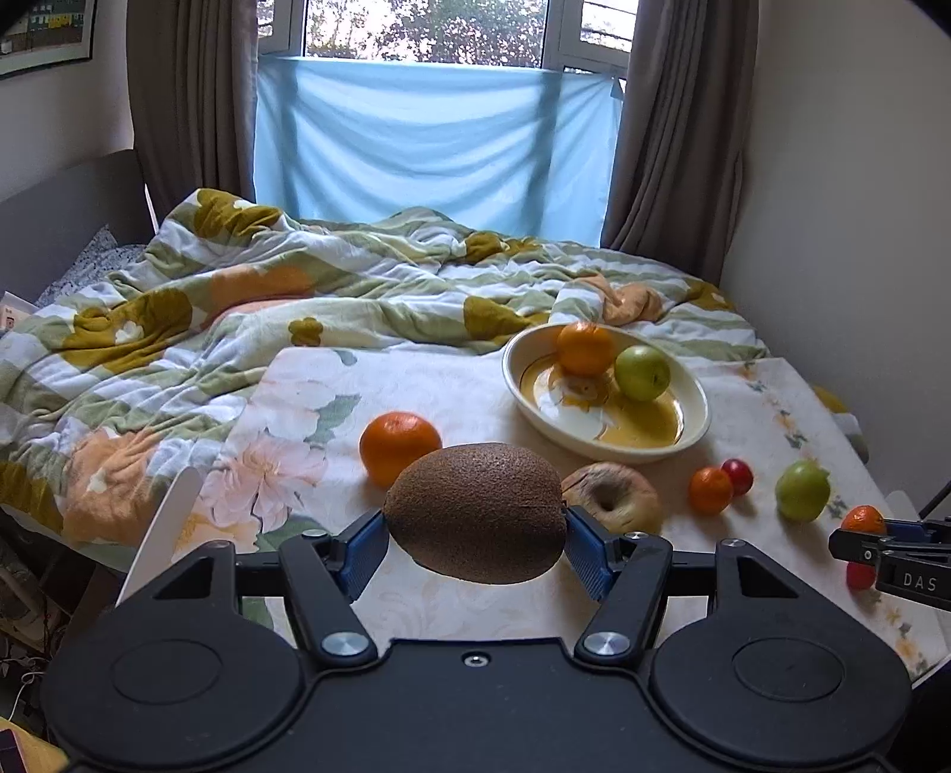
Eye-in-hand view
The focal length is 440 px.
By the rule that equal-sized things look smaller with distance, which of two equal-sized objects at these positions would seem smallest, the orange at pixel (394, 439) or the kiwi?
the orange
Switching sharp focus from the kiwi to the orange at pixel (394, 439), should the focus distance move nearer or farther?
farther
